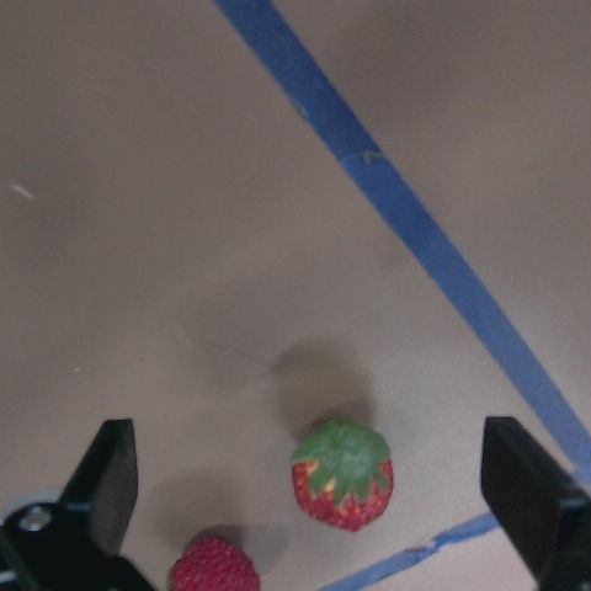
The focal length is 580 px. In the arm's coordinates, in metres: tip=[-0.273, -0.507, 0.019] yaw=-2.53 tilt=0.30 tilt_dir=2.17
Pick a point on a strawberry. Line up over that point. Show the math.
Strawberry: at (344, 477)
Going straight down, the gripper lands at: (303, 385)
Gap right in the image ~ 0.012 m
Gap up in the image ~ -0.018 m
Image right, in the arm's axes = (cos(yaw), sin(yaw)) = (cos(-2.53), sin(-2.53)) = (-0.819, -0.574)
Image up, in the arm's axes = (-sin(yaw), cos(yaw)) = (0.574, -0.819)
Move = gap right * image right + gap up * image up = 0.012 * (-0.819, -0.574) + (-0.018) * (0.574, -0.819) = (-0.020, 0.008) m
New position = tip + move = (-0.273, -0.507) + (-0.020, 0.008) = (-0.293, -0.499) m
Distance to move = sqrt((-0.020)**2 + 0.008**2) = 0.022 m
Already lined up (within 0.02 m)? 0.022 >= 0.02, so no
